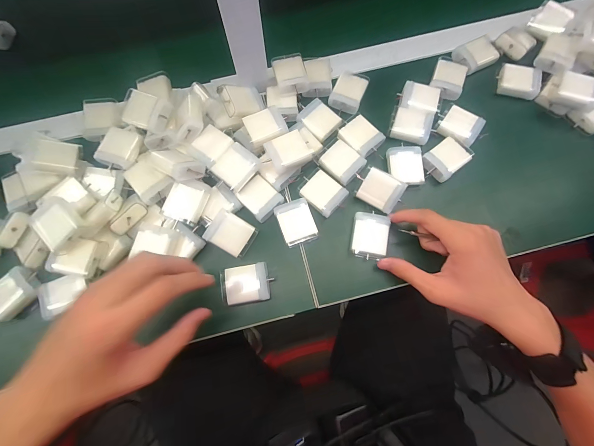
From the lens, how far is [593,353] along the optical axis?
90.8 centimetres

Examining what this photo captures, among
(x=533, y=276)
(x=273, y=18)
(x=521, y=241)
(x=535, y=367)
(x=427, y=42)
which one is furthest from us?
(x=273, y=18)

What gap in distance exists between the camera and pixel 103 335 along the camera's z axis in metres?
0.20

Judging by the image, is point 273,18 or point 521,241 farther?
point 273,18

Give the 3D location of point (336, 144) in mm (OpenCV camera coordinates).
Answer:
(51, -100, 370)

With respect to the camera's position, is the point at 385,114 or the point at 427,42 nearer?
the point at 385,114

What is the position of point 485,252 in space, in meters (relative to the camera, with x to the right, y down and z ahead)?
(0.185, 0.029, 0.284)

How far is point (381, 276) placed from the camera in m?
0.34

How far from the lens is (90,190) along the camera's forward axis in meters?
0.35

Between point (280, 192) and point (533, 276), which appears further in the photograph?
point (533, 276)

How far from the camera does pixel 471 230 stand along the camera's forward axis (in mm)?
287

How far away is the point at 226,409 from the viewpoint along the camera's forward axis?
1.780ft

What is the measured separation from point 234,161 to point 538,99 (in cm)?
41.5

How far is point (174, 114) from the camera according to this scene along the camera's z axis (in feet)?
1.21

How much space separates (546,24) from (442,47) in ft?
0.45

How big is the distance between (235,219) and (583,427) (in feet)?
1.39

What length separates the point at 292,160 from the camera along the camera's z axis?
342 millimetres

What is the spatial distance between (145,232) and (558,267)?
1179 mm

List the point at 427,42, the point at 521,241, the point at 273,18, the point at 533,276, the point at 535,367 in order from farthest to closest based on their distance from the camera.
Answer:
the point at 273,18 → the point at 533,276 → the point at 427,42 → the point at 521,241 → the point at 535,367

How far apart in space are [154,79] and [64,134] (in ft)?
0.55

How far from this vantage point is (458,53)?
1.343 ft

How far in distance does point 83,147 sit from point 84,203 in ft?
0.30

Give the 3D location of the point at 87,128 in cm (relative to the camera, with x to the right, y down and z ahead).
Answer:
(-27.7, -12.5, 38.1)
